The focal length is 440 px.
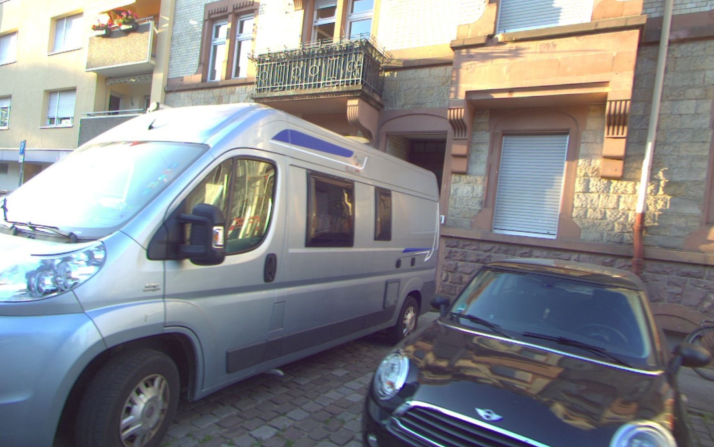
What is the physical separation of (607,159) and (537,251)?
180 cm

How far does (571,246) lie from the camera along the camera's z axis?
7.45m

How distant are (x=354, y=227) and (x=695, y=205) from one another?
5.67m

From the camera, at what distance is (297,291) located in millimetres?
3725

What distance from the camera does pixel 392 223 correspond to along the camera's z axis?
519cm

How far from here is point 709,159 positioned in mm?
6811

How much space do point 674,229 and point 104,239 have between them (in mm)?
7776

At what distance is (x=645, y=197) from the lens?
7.00 metres

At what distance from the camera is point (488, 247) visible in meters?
8.17

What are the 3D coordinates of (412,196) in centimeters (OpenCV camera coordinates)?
(72, -33, 578)

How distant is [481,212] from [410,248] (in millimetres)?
3236

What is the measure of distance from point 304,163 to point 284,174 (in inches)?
11.1

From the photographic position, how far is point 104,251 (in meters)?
2.37

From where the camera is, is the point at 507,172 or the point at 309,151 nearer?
the point at 309,151

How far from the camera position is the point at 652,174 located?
7.07m

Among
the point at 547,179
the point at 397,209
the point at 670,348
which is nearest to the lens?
the point at 670,348

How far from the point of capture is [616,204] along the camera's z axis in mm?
7325

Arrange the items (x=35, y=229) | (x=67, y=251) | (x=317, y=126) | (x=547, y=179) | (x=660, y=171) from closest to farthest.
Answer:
(x=67, y=251) < (x=35, y=229) < (x=317, y=126) < (x=660, y=171) < (x=547, y=179)

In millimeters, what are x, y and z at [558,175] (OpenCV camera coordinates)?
(3601, -829, 7984)

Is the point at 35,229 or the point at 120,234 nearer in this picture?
the point at 120,234

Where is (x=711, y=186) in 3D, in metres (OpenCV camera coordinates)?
(5.33, -0.54, 6.76)

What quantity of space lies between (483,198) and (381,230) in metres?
4.07

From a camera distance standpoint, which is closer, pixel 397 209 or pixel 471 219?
pixel 397 209
